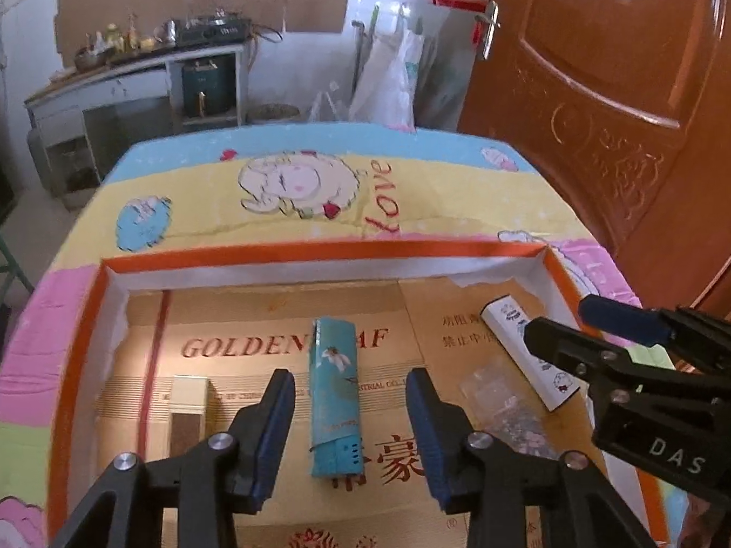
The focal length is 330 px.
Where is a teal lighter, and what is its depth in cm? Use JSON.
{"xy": [335, 398], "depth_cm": 14.2}
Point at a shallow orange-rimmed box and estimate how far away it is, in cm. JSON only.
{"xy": [312, 250], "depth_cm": 18.4}
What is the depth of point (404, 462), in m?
0.138
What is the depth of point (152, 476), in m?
0.064
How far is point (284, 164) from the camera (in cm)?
30.0
